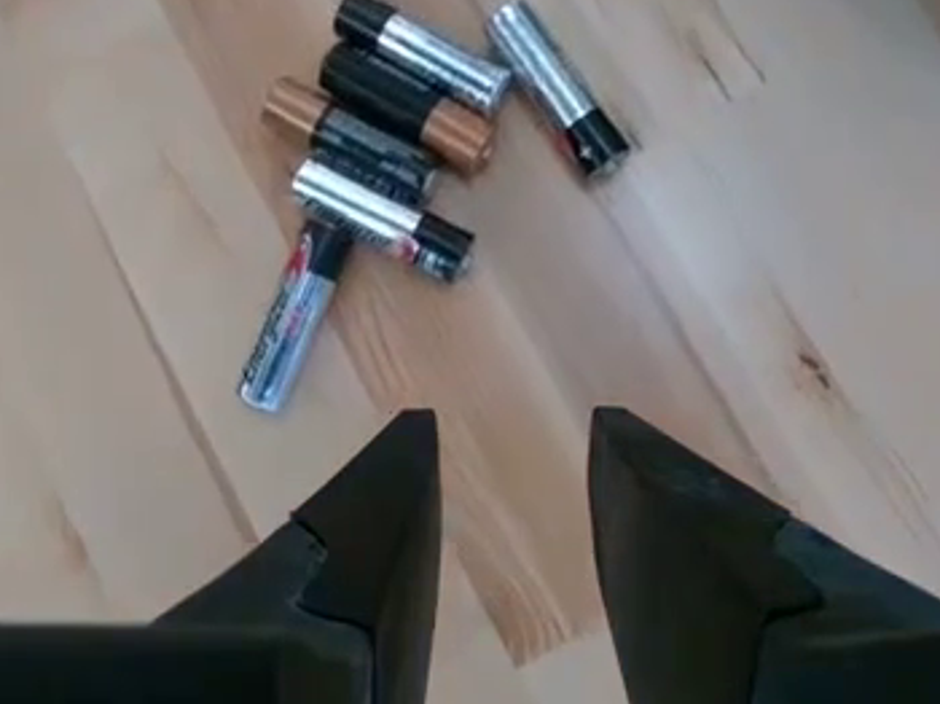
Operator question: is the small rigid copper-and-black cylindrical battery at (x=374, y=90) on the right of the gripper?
Nope.
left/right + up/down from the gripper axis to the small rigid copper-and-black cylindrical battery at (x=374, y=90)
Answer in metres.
You'd move 0.024 m to the left and 0.029 m up.
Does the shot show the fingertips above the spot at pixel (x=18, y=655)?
Yep.
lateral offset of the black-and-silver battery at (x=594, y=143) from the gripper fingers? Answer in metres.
My estimate is 0.031 m to the right.
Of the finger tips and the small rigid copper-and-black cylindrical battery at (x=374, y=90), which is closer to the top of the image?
The small rigid copper-and-black cylindrical battery at (x=374, y=90) is nearer the top of the image than the finger tips.
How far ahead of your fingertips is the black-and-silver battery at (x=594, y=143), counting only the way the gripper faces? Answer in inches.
4.8 in from the fingertips.
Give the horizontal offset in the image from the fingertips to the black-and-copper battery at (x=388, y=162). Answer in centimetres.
2.1 cm to the left, approximately.
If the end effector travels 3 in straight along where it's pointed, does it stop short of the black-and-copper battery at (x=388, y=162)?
Yep.
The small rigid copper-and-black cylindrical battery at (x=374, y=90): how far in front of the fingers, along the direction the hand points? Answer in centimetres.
13.4 cm ahead.
